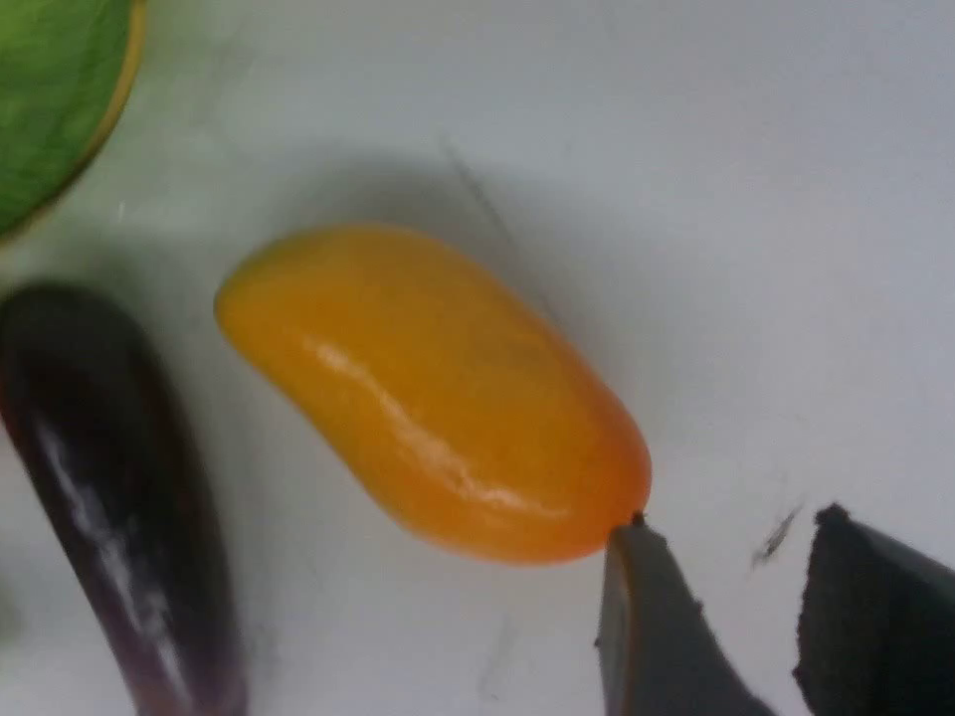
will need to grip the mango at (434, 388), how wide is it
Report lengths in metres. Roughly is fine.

Approximately 0.06 m.

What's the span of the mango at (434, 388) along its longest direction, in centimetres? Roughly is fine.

Approximately 11 cm.

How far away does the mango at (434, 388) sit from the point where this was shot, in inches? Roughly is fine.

Approximately 9 in.

